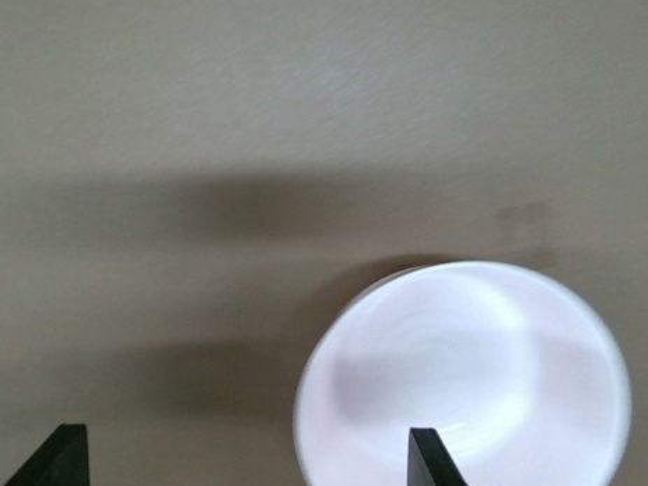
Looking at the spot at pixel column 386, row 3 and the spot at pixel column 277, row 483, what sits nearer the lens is the spot at pixel column 386, row 3.
